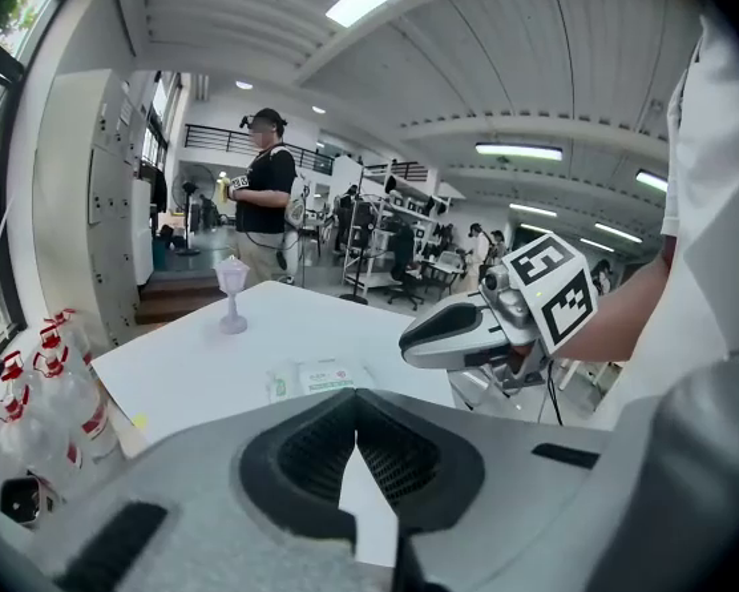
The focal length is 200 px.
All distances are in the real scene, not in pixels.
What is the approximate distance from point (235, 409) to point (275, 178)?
4.068 ft

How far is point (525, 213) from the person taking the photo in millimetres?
4272

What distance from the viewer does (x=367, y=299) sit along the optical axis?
9.803ft

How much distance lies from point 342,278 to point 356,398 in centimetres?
338.1

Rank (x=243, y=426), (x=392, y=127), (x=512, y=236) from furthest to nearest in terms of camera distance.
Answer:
(x=512, y=236)
(x=392, y=127)
(x=243, y=426)

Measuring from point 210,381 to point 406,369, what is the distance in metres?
0.425

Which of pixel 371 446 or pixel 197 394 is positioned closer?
pixel 371 446

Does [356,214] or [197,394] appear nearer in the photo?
[197,394]

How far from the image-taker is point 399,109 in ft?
7.697

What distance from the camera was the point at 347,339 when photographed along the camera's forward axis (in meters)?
0.547

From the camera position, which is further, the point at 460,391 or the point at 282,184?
the point at 460,391

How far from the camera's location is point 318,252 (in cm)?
399.9

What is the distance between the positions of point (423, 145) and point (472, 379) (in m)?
4.054

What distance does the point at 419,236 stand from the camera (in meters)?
3.783

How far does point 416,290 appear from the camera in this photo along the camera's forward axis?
12.722 feet

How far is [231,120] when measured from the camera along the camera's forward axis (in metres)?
4.143

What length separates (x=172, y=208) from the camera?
3.109 metres

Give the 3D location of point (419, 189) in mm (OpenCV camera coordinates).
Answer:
(865, -1793, 3131)

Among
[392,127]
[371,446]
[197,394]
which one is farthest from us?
[392,127]

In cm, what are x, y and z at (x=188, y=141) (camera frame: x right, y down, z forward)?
(-540.7, -469.9, 370.8)

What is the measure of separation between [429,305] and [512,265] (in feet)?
10.859

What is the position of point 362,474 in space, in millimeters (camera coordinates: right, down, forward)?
(-6, 245, 225)

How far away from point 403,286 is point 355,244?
1.129 m
